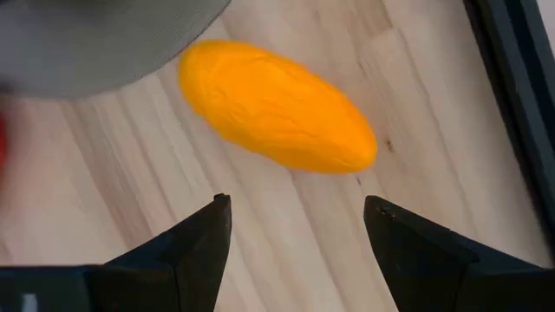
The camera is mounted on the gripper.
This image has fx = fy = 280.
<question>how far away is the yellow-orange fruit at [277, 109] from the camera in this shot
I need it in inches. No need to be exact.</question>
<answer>5 in</answer>
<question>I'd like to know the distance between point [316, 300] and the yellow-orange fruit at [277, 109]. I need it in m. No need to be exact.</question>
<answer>0.15 m</answer>
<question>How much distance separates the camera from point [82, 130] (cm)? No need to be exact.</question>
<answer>21 cm</answer>
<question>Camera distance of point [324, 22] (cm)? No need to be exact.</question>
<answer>17 cm</answer>
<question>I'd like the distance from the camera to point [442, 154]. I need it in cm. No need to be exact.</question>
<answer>17 cm</answer>
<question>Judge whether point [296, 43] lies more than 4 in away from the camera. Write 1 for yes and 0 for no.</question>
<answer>1</answer>
